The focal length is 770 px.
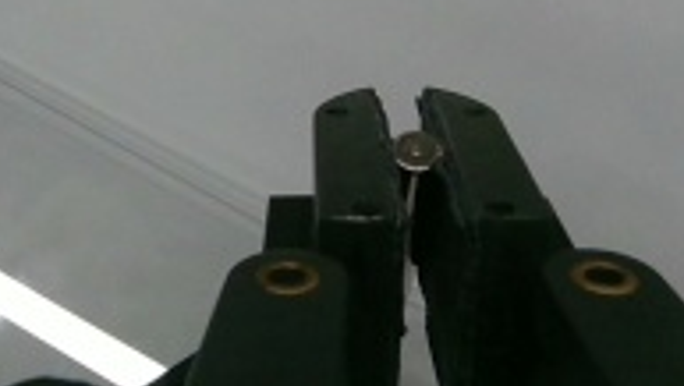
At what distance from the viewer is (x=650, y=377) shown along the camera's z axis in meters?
0.06

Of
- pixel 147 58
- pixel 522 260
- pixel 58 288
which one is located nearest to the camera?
pixel 522 260

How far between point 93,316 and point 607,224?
10.2cm

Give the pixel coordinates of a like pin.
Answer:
(419,150)

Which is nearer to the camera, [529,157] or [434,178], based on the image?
[434,178]

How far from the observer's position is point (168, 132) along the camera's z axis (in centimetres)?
16.6

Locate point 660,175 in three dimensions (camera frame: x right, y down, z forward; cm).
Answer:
(6.8, -0.4, 16.6)

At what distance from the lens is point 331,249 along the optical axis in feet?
0.27

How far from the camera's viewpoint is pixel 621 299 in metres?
0.07

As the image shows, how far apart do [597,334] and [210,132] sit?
0.11m

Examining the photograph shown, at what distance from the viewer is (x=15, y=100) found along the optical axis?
16.8cm

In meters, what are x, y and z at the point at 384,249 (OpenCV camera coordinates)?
(0.004, 0.006, 0.082)

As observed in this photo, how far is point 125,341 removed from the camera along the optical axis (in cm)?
14.3

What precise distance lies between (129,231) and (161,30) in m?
0.05

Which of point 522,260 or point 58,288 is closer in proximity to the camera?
point 522,260

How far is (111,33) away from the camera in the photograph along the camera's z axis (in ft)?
0.59

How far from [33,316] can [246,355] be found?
94 millimetres

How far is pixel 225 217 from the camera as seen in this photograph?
0.513ft
